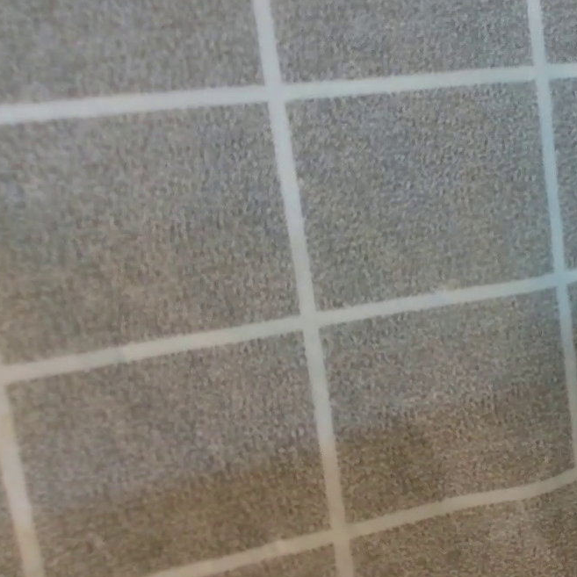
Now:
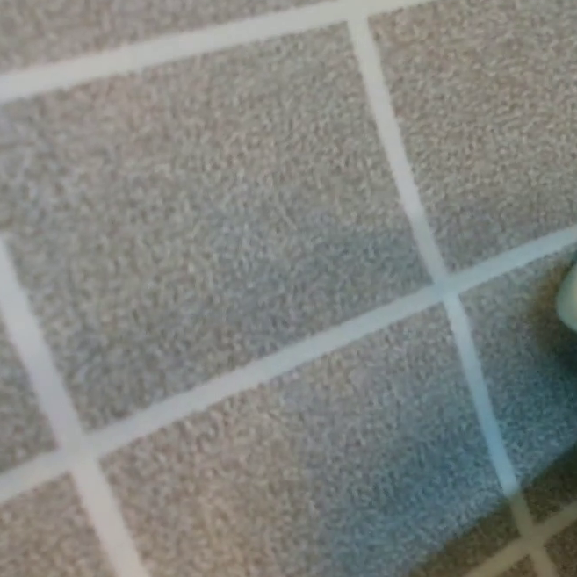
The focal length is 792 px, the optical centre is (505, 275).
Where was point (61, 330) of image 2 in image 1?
out of view
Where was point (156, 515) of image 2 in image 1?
out of view
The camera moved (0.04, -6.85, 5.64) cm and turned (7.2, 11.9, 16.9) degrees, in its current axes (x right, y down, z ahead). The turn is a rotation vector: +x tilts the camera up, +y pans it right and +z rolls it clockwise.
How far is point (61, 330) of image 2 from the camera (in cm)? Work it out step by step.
Match in image 1: out of view, so can't triangulate
Estimated depth ≈ 8.2 cm
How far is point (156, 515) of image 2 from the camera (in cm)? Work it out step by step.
Match in image 1: out of view, so can't triangulate
Estimated depth ≈ 8.6 cm
